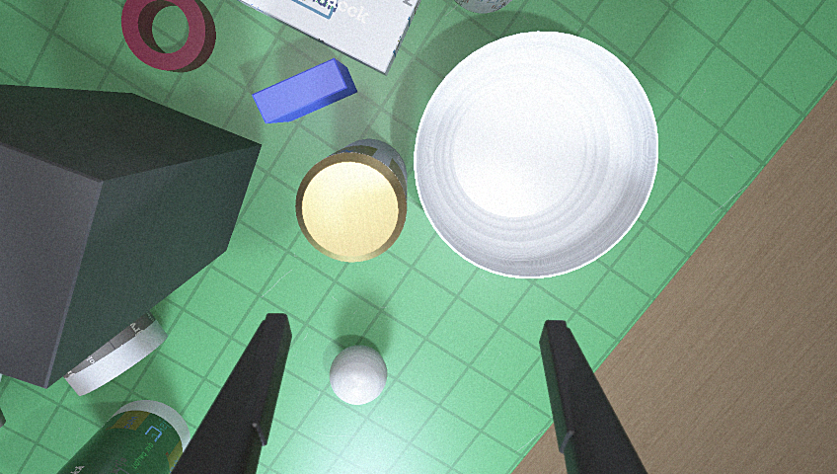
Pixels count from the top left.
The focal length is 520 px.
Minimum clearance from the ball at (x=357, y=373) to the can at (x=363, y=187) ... 9.7 cm
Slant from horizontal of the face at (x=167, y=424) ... 89 deg
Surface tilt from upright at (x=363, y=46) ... 90 deg
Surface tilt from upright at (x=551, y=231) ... 40 deg
